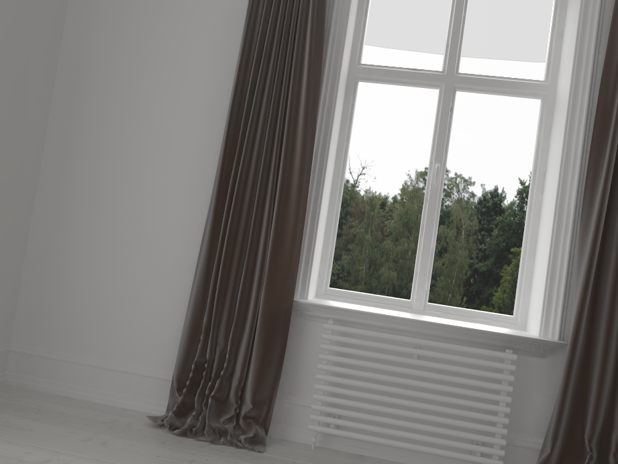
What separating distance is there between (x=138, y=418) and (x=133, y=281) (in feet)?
2.23

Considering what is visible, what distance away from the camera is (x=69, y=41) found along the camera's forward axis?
323cm

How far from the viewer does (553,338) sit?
2.77m

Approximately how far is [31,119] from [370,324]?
203 cm

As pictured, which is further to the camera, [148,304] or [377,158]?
[377,158]

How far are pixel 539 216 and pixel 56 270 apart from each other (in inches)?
101

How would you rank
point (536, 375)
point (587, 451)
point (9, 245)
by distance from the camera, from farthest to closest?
1. point (9, 245)
2. point (536, 375)
3. point (587, 451)

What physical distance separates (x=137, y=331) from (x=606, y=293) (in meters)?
2.25

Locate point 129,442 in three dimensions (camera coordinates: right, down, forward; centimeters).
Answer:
(-77, 90, 254)

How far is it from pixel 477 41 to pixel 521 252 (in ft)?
3.84

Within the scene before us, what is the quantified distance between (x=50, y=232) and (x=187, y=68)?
44.8 inches

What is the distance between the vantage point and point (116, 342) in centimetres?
308

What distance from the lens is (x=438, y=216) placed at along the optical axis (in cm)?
321

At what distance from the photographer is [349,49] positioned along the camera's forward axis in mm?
3247

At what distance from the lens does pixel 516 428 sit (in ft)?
9.06

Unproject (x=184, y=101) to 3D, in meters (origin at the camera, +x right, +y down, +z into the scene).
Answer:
(-0.65, -0.68, 3.11)

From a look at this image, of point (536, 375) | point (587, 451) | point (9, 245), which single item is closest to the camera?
point (587, 451)

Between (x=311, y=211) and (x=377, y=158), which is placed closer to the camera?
(x=311, y=211)

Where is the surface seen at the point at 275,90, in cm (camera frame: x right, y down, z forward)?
(-16, -69, 290)

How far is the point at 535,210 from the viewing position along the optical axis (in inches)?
123

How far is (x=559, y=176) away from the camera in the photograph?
283 cm

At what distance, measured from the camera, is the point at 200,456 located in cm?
250
